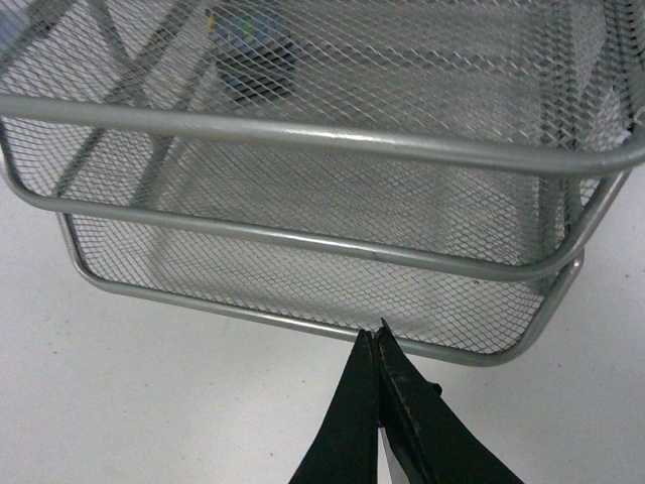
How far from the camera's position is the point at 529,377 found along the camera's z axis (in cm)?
20.5

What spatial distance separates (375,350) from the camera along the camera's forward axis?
0.09 meters

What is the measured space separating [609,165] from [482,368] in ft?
0.44

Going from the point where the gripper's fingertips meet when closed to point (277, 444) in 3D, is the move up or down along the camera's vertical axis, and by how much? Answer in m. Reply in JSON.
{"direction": "down", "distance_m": 0.078}

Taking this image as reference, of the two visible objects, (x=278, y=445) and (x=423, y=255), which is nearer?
(x=423, y=255)

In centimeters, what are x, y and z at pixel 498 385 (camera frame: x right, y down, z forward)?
(9.0, 7.1, 20.4)

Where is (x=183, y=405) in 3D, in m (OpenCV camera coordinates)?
(-0.076, 0.086, 0.217)

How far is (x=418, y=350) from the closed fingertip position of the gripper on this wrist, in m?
0.12

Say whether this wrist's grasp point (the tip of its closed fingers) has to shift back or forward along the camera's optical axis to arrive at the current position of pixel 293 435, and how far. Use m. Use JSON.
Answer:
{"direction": "forward", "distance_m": 0.103}

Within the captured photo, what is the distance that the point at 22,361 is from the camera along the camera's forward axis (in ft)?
0.79

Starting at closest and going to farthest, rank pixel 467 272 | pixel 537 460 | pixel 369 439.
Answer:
pixel 369 439 → pixel 467 272 → pixel 537 460

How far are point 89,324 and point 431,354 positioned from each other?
204 mm

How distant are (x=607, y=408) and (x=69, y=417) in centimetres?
28.3

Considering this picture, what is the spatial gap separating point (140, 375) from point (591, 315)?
253mm

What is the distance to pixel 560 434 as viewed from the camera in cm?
19.2

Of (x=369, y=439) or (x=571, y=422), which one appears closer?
(x=369, y=439)

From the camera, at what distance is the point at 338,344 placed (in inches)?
8.63

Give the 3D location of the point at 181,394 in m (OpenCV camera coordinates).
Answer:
(-0.078, 0.081, 0.220)

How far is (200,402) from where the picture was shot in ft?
0.71

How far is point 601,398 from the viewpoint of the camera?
19.8 centimetres

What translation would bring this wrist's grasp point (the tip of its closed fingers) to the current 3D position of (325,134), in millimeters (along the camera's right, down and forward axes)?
(-7, -55, 15)

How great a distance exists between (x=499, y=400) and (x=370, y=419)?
161 mm

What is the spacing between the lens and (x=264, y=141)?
0.12 meters

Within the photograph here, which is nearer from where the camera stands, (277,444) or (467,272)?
(467,272)

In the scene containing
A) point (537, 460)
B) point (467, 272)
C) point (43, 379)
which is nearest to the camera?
point (467, 272)

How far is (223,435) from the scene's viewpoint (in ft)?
0.68

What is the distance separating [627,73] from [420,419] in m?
0.13
